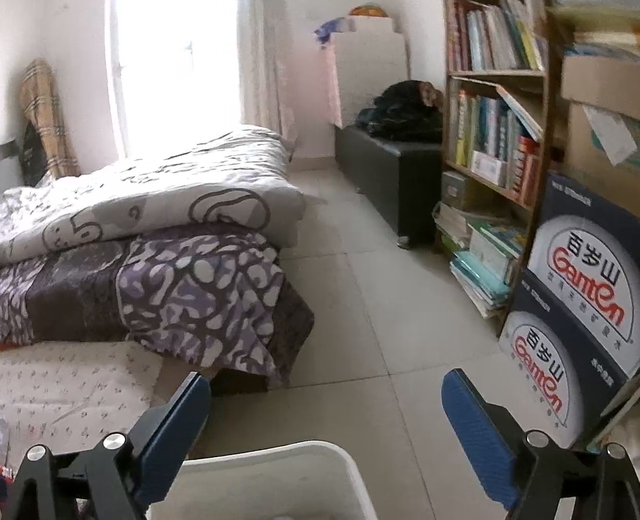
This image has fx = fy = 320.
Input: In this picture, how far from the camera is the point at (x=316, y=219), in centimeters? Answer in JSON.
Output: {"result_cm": 150.3}
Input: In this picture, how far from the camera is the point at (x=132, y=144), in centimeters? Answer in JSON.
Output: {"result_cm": 222.6}
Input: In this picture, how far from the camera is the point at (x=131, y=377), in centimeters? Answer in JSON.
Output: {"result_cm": 37.6}
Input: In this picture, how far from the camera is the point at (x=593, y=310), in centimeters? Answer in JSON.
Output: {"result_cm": 40.3}
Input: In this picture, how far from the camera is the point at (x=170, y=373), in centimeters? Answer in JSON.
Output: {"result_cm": 47.2}
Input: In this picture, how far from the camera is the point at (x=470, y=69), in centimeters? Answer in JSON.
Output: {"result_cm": 73.9}
